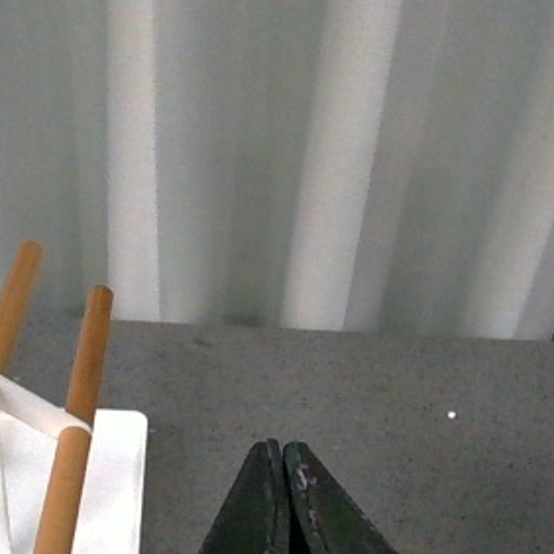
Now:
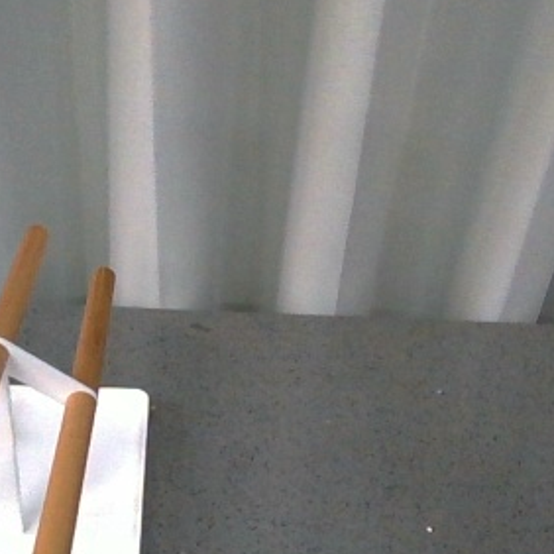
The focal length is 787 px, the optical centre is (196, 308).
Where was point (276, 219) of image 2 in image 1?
[282, 230]
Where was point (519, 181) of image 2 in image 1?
[537, 195]
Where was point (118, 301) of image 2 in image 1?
[117, 315]
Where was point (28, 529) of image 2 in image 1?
out of view
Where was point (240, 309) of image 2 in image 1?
[244, 323]
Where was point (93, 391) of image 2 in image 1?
[87, 424]
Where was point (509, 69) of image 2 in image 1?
[529, 78]
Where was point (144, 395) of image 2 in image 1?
[142, 418]
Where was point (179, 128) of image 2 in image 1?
[182, 137]
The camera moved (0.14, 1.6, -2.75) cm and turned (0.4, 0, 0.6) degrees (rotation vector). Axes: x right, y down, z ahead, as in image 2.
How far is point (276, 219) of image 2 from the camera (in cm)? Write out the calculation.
Same point in image 1: (282, 230)
Lens distortion: small
Without the rotation = (282, 230) rotated by (-0.4, 0, -0.6) degrees = (281, 235)
Parallax in y = 235 − 219 = 16 px
Pixels from centre = 235 − 308 = -73 px
Depth = (focal length × move down − pixels from centre × move ahead) ÷ parallax = (787 × 1.6 − (-73) × (-2.75)) ÷ 16 = (1259.2 − 200.75) ÷ 16 = 1058.45 ÷ 16 = 66.2 cm
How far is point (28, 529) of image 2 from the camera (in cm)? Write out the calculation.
Same point in image 1: out of view, so can't triangulate
Depth by eye ≈ 45.6 cm
